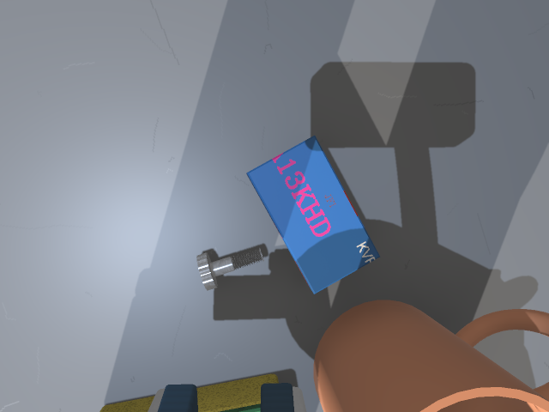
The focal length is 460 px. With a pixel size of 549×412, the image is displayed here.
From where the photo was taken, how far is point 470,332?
23.4cm

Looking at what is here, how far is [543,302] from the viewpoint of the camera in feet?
0.876

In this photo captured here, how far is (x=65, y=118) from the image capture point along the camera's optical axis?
0.801 ft

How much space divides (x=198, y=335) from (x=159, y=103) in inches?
5.01

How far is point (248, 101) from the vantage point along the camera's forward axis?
25.0cm

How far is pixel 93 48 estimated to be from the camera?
243 mm

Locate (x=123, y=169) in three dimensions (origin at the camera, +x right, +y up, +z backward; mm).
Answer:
(-81, 19, -247)

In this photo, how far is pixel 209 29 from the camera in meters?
0.247

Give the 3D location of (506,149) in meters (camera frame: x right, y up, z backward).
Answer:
(0.131, 0.032, -0.261)

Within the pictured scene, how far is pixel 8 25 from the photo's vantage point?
0.240m

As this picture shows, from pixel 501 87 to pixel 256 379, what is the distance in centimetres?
21.2

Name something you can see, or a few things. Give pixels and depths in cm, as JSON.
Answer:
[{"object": "box", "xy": [313, 215], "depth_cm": 23.1}, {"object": "bolt", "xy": [224, 266], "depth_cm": 24.0}, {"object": "mug", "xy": [420, 363], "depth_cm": 17.3}]

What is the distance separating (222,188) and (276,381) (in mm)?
107

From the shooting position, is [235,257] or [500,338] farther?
[500,338]

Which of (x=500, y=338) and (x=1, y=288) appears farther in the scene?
(x=500, y=338)

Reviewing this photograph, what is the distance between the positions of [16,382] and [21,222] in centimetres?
8.6

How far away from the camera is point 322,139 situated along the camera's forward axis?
25.4 cm
